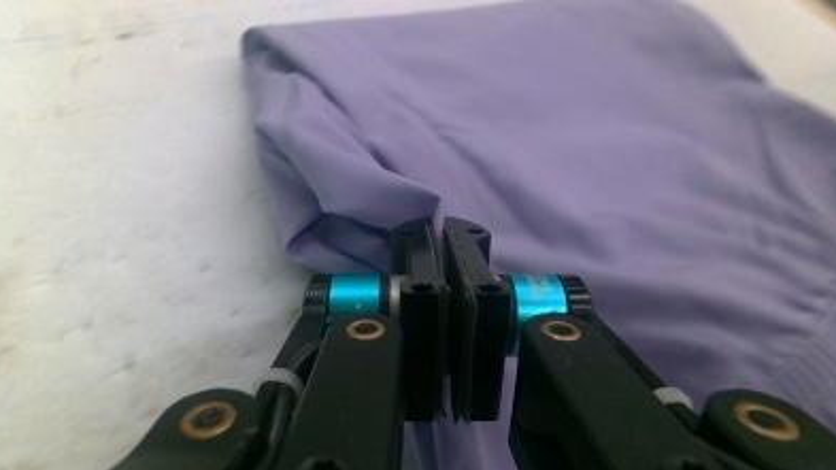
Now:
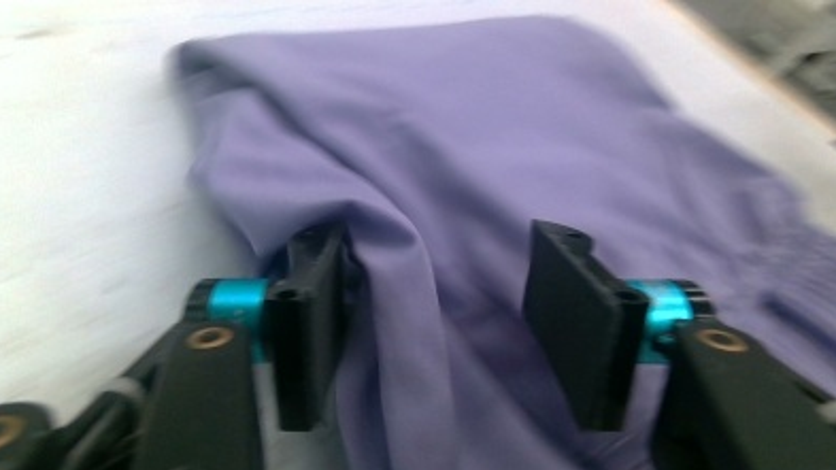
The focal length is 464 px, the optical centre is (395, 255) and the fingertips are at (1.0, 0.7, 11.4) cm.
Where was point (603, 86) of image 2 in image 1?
[681, 61]
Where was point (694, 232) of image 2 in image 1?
[785, 214]
